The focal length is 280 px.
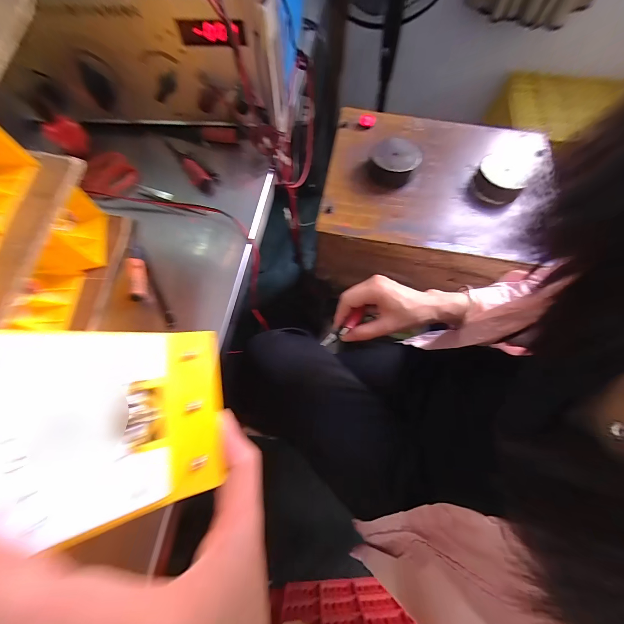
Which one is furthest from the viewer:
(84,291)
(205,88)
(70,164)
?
(205,88)

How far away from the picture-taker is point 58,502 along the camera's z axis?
103mm

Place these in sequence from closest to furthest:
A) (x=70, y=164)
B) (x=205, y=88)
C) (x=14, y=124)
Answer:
(x=70, y=164) < (x=205, y=88) < (x=14, y=124)

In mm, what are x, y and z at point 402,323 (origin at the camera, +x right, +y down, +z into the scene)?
(112, 14, 346)

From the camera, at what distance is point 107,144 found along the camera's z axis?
43.9 centimetres

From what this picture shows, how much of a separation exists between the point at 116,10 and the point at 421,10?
0.918 meters

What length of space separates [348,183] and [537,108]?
1.029m

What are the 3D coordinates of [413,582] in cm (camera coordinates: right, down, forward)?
(9.4, 25.1, 26.1)

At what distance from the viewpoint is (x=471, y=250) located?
0.489 meters

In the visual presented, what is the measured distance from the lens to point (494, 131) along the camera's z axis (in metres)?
0.599

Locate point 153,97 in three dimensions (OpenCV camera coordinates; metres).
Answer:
(-0.223, -0.301, 0.395)

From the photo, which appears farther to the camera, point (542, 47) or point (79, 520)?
point (542, 47)

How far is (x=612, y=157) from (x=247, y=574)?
1563 mm

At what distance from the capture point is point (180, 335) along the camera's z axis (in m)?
0.156

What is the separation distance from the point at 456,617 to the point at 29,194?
1.598 ft

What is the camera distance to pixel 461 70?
1.017 m

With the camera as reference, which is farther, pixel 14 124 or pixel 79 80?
pixel 14 124

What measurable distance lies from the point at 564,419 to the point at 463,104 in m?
1.268

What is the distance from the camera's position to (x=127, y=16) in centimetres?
32.3

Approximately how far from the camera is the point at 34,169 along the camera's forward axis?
27.1 centimetres

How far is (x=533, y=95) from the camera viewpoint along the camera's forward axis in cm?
102.8

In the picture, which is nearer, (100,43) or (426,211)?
(100,43)

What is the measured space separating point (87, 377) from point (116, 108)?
478 millimetres
